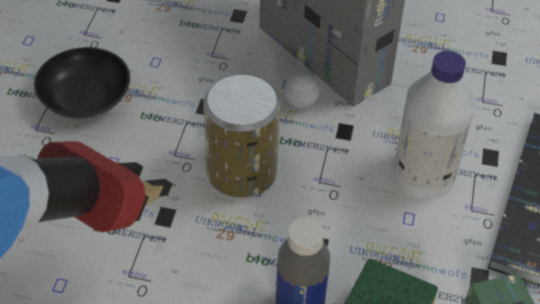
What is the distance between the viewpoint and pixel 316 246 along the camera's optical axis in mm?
815

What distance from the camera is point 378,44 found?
3.377 ft

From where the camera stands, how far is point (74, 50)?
1.09m

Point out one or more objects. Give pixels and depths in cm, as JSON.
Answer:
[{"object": "bowl", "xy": [82, 82], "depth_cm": 108.9}, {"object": "can", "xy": [242, 135], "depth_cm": 91.5}, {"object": "bottle", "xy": [302, 275], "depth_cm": 83.1}]

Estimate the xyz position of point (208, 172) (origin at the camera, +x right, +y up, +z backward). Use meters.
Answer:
(-0.062, -0.021, -0.990)

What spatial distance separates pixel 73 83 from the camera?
108.8cm

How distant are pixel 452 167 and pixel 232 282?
0.806 ft

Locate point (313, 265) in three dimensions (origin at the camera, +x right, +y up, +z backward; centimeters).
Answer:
(3.7, -9.6, -82.8)

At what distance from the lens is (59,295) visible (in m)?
0.91

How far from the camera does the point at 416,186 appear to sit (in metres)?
0.98

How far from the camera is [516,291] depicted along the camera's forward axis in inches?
34.79

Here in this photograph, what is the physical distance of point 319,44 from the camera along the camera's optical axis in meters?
1.07
